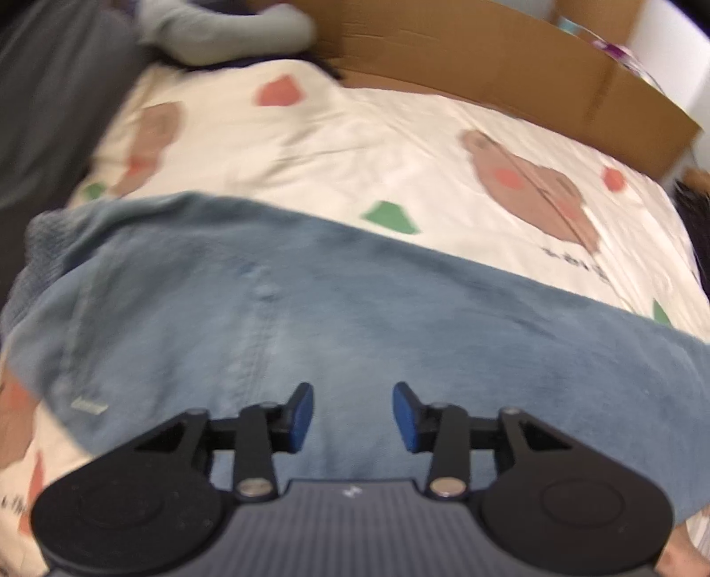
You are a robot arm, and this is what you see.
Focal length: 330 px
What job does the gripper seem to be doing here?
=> It seems to be handling or folding a piece of clothing laid out on a flat surface.
Work out how far pixel (548, 147) is from the camera's viewpoint.
=> 44.5 centimeters
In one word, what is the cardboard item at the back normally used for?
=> Packaging
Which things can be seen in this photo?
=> A blue-grey garment, a cream sheet with a printed pattern, brown cardboard, a grey cushion-like item, some dark fabric and a two-fingered gripper are in view.
